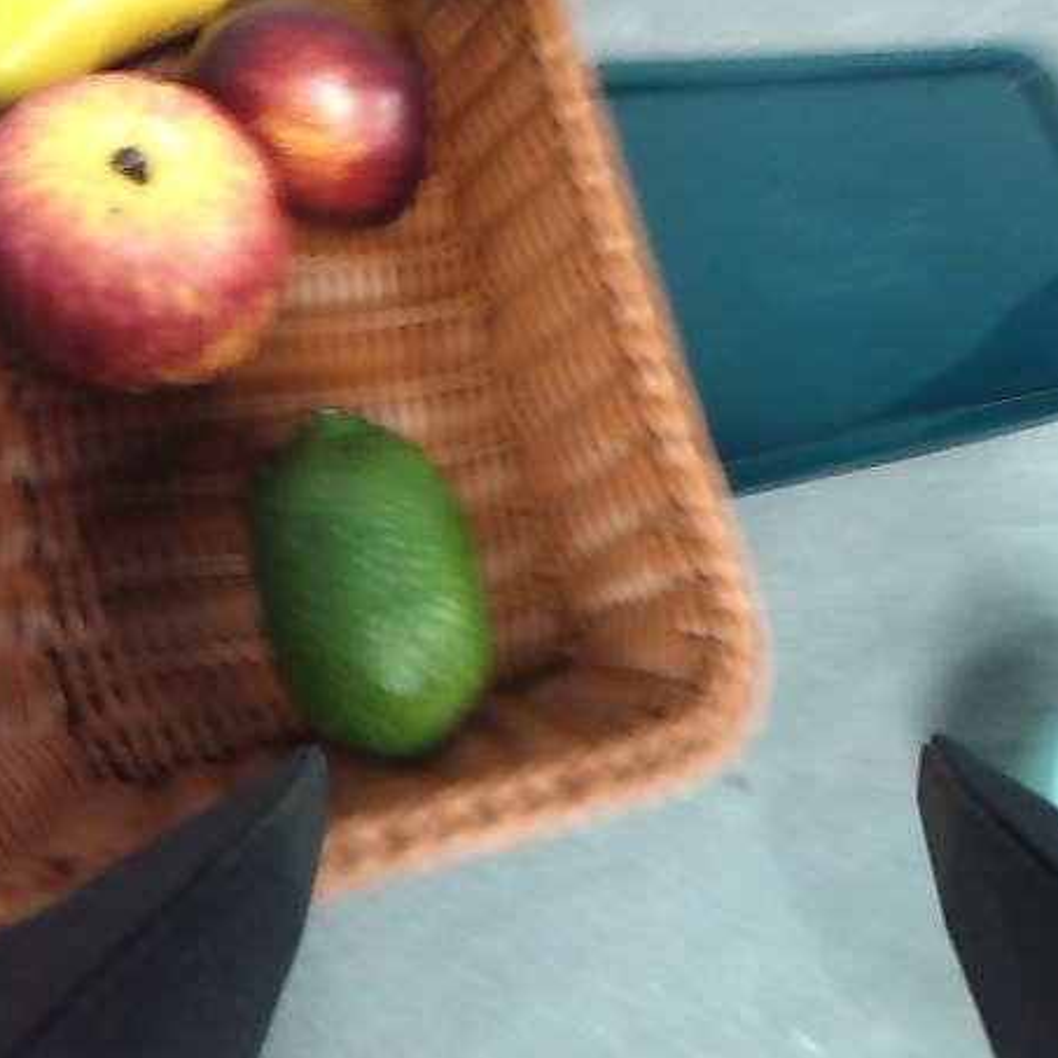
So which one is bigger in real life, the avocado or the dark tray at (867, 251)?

the dark tray

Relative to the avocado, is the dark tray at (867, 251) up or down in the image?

up

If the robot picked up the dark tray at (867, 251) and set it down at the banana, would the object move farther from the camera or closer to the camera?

closer

